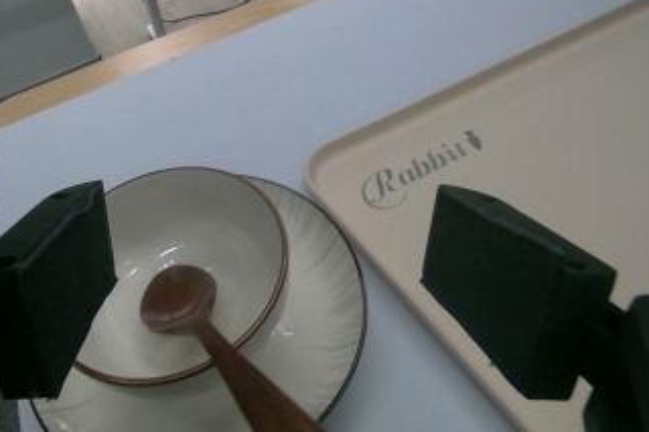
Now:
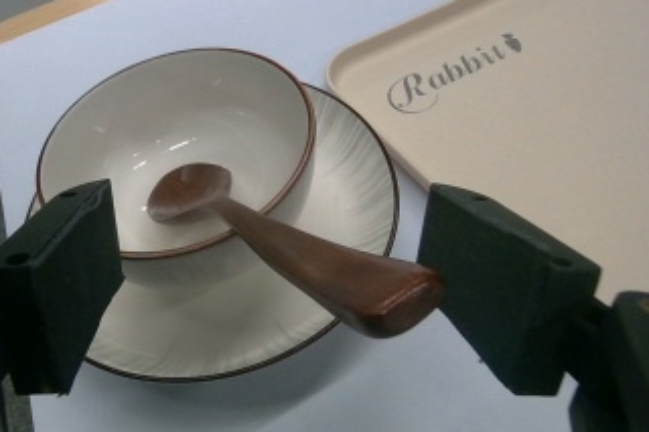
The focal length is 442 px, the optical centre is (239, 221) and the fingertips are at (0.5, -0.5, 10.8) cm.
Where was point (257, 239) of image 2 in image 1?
[232, 380]
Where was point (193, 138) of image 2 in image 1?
[182, 245]
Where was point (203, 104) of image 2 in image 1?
[191, 214]
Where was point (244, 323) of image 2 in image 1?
[227, 424]
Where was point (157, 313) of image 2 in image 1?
[146, 414]
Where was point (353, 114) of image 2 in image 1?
[327, 218]
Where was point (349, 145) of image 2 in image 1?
[325, 247]
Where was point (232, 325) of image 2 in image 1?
[216, 425]
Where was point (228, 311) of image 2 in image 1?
[212, 412]
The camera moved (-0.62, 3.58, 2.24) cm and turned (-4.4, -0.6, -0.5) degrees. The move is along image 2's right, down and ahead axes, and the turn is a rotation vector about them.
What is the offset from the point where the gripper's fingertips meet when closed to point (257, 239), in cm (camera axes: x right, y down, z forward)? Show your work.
In image 1: (232, 380)
Lens distortion: small
Corrected for the turn = (232, 380) rotated by (4.4, 0.6, 0.5) degrees = (236, 343)
Shift in y = 343 − 239 = 104 px
Pixels from centre = 343 − 221 = 122 px
Depth = (focal length × move down − pixels from centre × move ahead) / shift = (442 × 3.58 − 122 × 2.24) / 104 = (1582.36 − 273.28) / 104 = 1309.08 / 104 = 12.6 cm
Right of the camera = (x − centre x) × depth / focal length = (257 − 239) × 12.6 / 442 = 0.5 cm
Down from the camera = (y − centre y) × depth / focal length = (239 − 221) × 12.6 / 442 = 0.5 cm
From the fingertips = (right, down, depth) − fingertips = (0.5, 0.5, 12.6) − (0.5, -0.5, 10.8) = (0.0, 1.0, 1.8) cm
Would the fingertips close on that exact spot? maybe
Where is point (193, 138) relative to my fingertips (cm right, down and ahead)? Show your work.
In image 1: (182, 245)
Lens distortion: small
Corrected for the turn = (182, 245) rotated by (4.4, 0.6, 0.5) degrees = (187, 211)
Shift in y = 211 − 138 = 73 px
Pixels from centre = 211 − 221 = -10 px
Depth = (focal length × move down − pixels from centre × move ahead) / shift = (442 × 3.58 − (-10) × 2.24) / 73 = (1582.36 − (-22.4)) / 73 = 1604.76 / 73 = 22.0 cm
Right of the camera = (x − centre x) × depth / focal length = (193 − 239) × 22.0 / 442 = -2.3 cm
Down from the camera = (y − centre y) × depth / focal length = (138 − 221) × 22.0 / 442 = -4.1 cm
From the fingertips = (right, down, depth) − fingertips = (-2.3, -4.1, 22.0) − (0.5, -0.5, 10.8) = (-2.8, -3.6, 11.2) cm
Would the fingertips close on that exact spot? no
